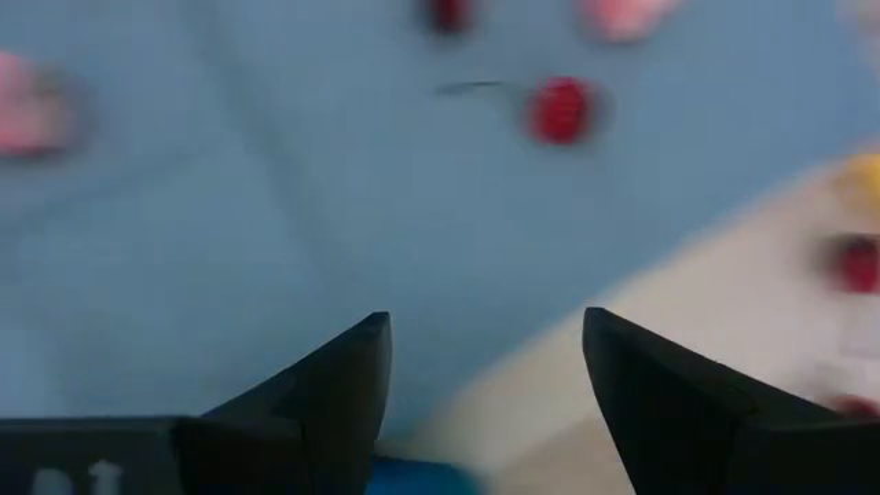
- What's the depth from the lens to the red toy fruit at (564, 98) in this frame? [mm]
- I'd say 165 mm.
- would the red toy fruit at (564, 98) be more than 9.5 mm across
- yes
